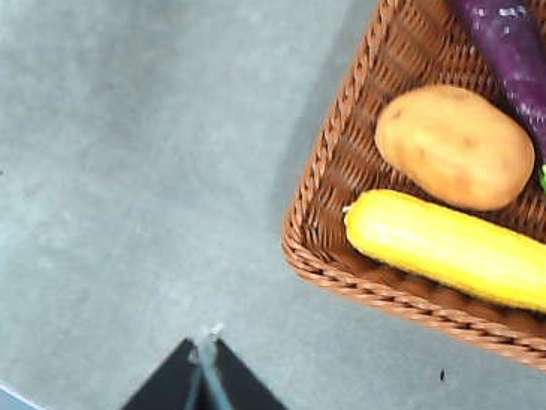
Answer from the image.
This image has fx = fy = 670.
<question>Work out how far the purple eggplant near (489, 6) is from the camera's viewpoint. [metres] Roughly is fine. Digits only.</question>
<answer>0.40</answer>
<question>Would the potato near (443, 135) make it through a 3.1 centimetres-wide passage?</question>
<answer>No.</answer>
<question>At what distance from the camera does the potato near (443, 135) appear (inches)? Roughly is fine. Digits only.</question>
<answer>14</answer>
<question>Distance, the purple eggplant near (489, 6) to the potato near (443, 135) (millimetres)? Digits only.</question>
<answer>94</answer>
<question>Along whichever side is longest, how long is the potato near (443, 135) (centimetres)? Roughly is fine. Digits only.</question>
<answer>9</answer>
